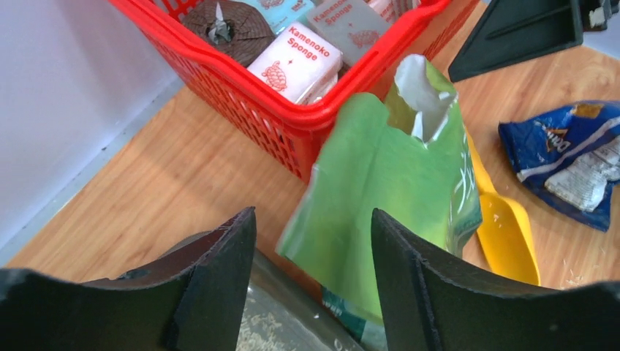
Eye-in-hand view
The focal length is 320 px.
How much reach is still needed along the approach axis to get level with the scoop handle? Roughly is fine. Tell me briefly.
Approximately 7 inches.
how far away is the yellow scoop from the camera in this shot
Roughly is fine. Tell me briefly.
The depth is 14 inches.
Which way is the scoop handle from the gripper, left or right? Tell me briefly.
For the scoop handle, it's right.
